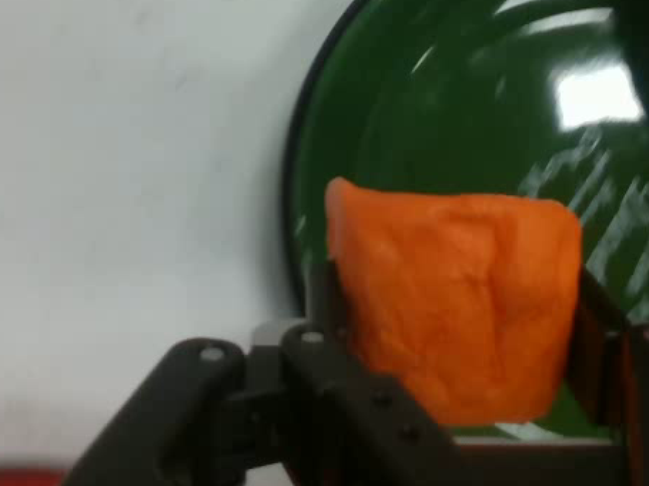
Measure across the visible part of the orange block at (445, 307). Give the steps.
Real span: about 4.1 cm
Edge pixels: (345, 297), (572, 320)
Apparent span = sqrt((572 - 345)^2 + (320 - 297)^2) = 228 px
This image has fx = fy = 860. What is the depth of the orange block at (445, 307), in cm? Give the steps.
Distance from the camera = focal length * real span / apparent span = 860 * 4.1 / 228 = 15.5 cm
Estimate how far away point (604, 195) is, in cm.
29.8
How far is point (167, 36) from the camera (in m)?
0.32
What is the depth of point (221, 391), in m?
0.12
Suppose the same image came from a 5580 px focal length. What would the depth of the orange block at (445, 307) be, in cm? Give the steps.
Distance from the camera = focal length * real span / apparent span = 5580 * 4.1 / 228 = 100.3 cm
